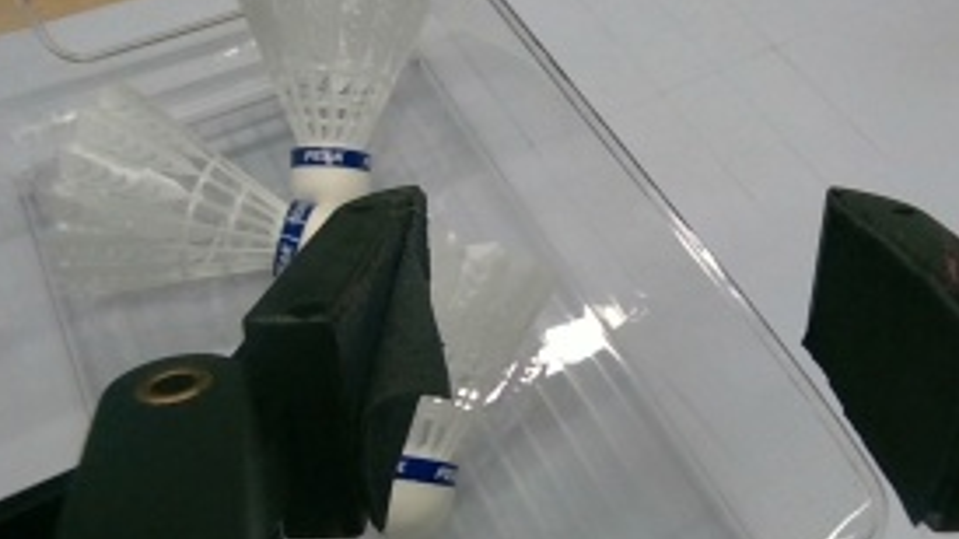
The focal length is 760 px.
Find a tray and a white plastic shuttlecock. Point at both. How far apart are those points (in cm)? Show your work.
Tray: at (670, 495), depth ≈ 22.3 cm
White plastic shuttlecock: at (166, 215), depth ≈ 21.1 cm
Offset across the image ≈ 16.4 cm
Depth offset = 22.3 - 21.1 = 1.2 cm
Straight-line distance = √(offset across the image² + depth offset²) = √(16.4² + 1.2²) = 16.4 cm
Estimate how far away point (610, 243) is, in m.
0.27
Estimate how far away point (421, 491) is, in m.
0.20
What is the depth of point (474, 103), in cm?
29.9
